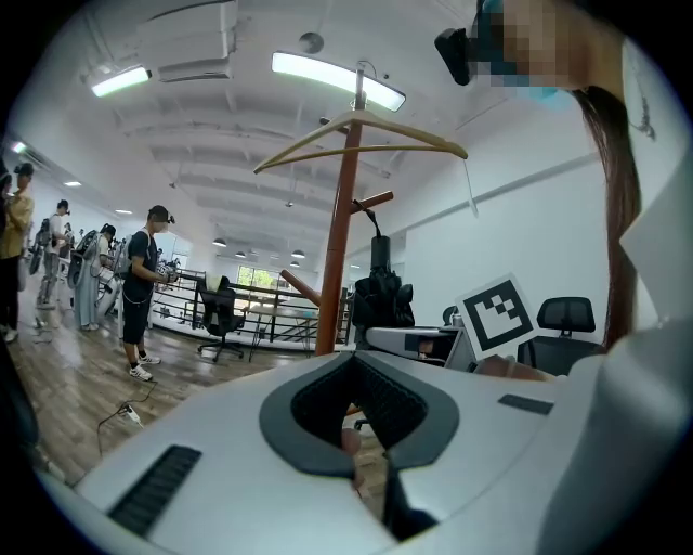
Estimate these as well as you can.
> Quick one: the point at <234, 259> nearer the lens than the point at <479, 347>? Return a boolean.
false
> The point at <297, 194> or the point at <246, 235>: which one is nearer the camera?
the point at <297, 194>
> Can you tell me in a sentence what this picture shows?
A fisheye view over a pale gripper device shows a wooden coat stand with a hanger on it in a large white room where several people are standing.
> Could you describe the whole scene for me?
This is a bright indoor space with a white ceiling, long light fixtures and a wood-look floor. A wooden stand rises in the middle, with office chairs and a dark railing behind it, while several people wearing headgear stand on the left. In the foreground is a light-coloured device with a dark-rimmed opening, and a person with long hair is partly visible at the upper right.
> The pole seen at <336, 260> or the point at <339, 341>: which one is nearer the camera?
the pole seen at <336, 260>
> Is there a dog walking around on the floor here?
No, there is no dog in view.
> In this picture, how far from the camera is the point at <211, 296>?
1.62 m
